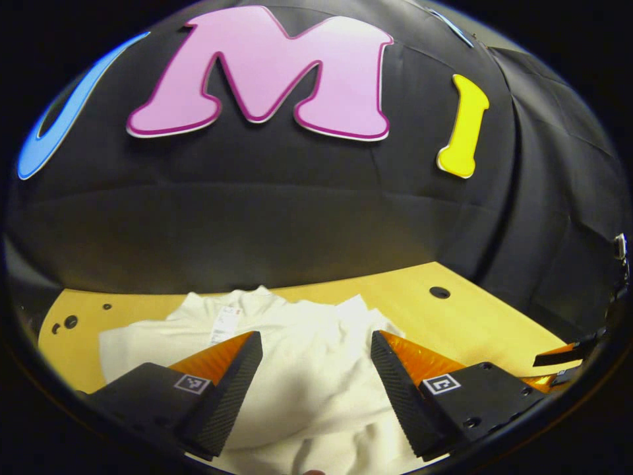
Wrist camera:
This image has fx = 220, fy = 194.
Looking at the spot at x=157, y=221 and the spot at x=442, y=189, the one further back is the spot at x=442, y=189.
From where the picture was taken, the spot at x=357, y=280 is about 46 cm away.
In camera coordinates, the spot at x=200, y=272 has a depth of 31 cm.
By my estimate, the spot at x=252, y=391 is 19 cm from the camera.
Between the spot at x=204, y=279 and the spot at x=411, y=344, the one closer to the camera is the spot at x=411, y=344.
